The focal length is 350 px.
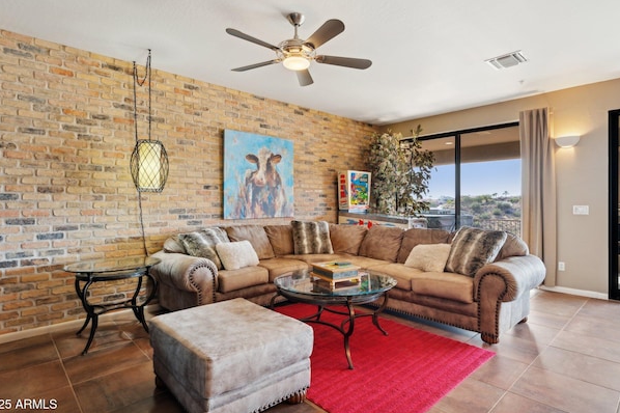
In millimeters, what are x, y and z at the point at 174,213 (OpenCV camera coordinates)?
(-1580, 78, 4079)

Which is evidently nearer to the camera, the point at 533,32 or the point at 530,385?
the point at 530,385

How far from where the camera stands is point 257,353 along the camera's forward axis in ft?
5.94

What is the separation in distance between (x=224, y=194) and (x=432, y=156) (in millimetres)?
3718

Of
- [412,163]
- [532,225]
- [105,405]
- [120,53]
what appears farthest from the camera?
[412,163]

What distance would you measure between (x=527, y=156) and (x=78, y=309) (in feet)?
18.7

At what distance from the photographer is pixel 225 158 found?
14.8 ft

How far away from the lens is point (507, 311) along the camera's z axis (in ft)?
9.87

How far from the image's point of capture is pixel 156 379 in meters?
2.30

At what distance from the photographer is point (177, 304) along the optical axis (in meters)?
3.47

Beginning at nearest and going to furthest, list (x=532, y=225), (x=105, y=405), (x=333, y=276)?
(x=105, y=405) → (x=333, y=276) → (x=532, y=225)

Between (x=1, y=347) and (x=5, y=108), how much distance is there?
203cm

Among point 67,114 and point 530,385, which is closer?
point 530,385

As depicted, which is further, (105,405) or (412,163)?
(412,163)

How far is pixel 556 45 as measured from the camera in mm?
3224

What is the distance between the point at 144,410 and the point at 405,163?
5319 millimetres

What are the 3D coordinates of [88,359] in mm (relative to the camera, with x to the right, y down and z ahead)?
(-1697, 1172, 2696)

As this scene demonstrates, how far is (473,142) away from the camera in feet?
18.5

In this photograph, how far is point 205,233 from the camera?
3.92m

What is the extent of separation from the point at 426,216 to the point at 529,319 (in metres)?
2.74

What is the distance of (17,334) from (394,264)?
12.2 ft

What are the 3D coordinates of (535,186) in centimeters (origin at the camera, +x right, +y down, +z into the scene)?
(307, -28, 469)

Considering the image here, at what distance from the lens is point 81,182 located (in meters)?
3.41
